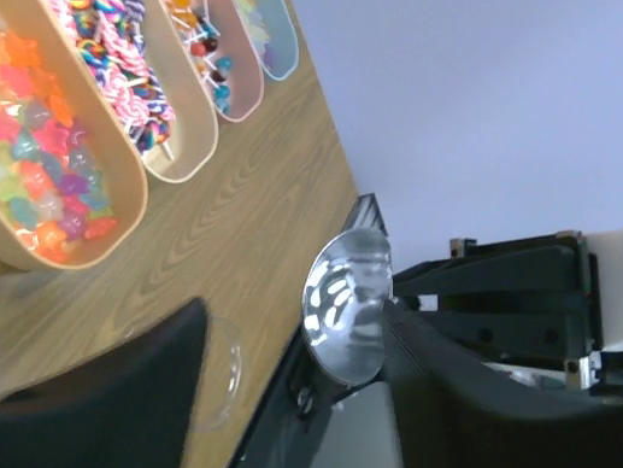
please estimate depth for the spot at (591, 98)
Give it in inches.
25.1
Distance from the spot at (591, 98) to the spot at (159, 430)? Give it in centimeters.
71.7
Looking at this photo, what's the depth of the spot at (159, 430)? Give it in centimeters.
9.4
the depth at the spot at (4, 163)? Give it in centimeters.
27.3
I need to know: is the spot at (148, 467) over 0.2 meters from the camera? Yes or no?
No.
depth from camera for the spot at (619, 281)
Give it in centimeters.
22.3
